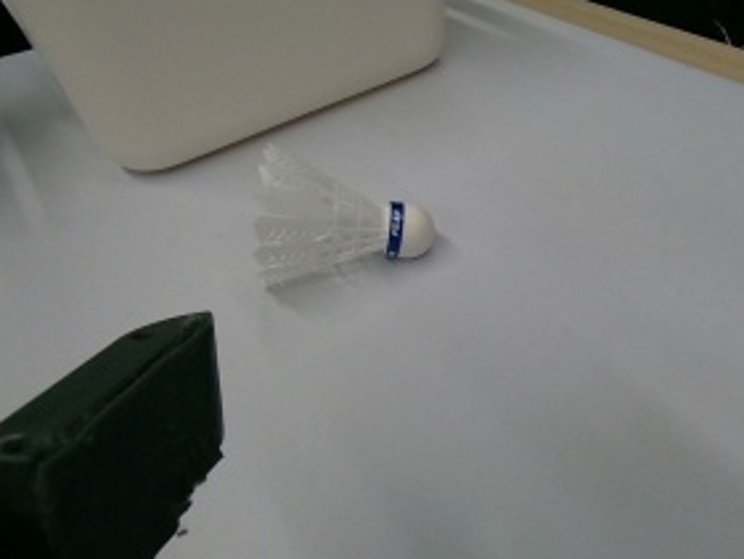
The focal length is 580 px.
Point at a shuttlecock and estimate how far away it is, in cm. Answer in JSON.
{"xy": [332, 231], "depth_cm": 25.3}
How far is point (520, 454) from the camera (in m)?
0.200
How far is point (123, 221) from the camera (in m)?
0.310
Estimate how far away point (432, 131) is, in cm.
35.6
